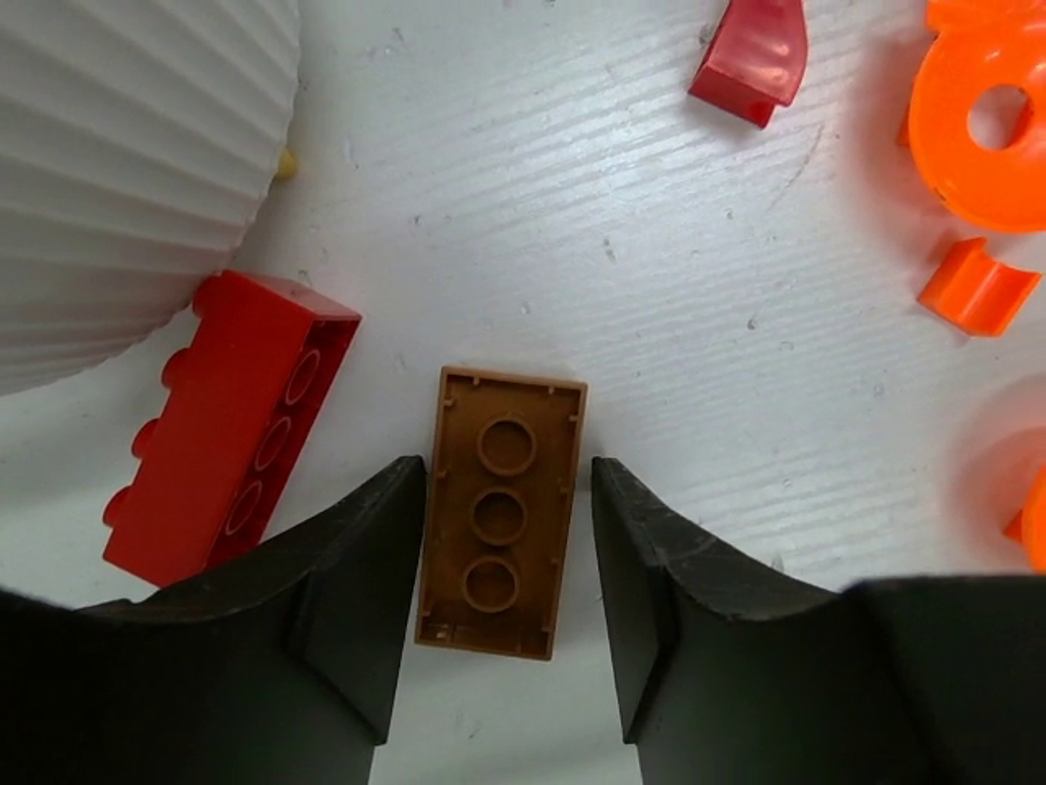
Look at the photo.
(1) width of the brown lego seen at (507, 429) less than 20 millimeters?
A. Yes B. No
Solution: B. No
(2) When the brown lego seen at (507, 429) is moved to the red lego seen at (249, 385), does it go right or left in the photo?
A. right B. left
Solution: B. left
